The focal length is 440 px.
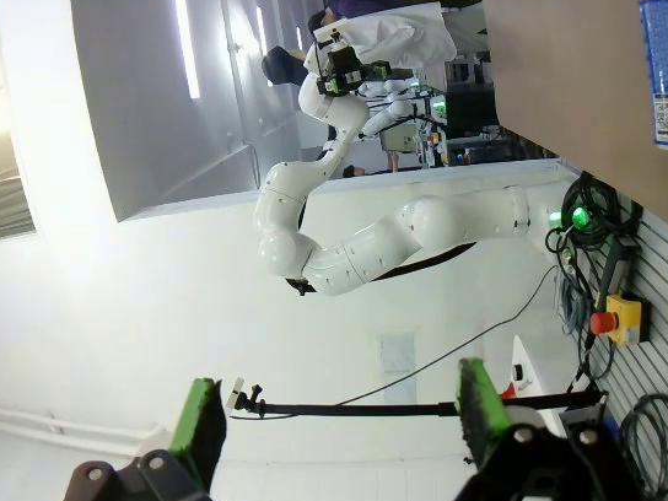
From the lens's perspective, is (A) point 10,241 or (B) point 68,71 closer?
(B) point 68,71

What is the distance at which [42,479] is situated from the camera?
232.4 cm

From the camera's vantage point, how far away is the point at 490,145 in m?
3.342

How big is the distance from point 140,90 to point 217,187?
1.030 metres

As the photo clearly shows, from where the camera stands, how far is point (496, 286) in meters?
2.029

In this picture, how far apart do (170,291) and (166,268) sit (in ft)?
0.424

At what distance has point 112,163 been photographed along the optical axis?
6.571ft

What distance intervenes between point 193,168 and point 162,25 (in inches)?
39.09

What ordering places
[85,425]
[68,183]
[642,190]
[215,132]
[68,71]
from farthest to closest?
[215,132] → [85,425] → [68,183] → [68,71] → [642,190]

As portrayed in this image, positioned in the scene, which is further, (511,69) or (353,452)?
(353,452)

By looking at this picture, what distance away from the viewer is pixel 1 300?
7.435 ft

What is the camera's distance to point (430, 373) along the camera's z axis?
2.239 meters

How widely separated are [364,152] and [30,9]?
3.760 metres

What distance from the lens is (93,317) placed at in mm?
2224

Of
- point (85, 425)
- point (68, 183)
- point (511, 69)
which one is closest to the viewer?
point (511, 69)

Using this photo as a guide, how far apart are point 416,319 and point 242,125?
7.975 ft

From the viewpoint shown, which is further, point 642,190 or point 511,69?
point 511,69

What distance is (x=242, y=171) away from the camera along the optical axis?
11.816 ft

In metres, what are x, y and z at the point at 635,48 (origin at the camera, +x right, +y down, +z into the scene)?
(0.322, -0.218, 0.361)

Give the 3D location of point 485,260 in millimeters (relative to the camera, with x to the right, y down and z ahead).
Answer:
(706, 48, 1978)

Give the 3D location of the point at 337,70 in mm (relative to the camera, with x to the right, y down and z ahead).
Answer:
(5, -378, 877)

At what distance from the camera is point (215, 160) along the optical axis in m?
3.161

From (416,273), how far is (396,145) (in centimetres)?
130.9
